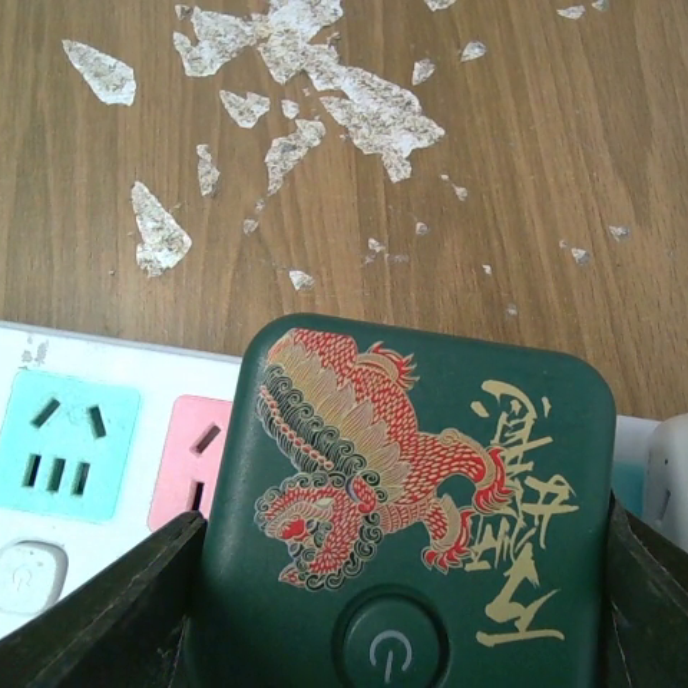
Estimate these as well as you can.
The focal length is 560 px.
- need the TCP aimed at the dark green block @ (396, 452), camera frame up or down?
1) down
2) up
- 2)
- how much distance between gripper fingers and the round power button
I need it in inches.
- 1.0 inches.
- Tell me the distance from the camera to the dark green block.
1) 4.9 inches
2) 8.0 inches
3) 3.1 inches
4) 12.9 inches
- 3)
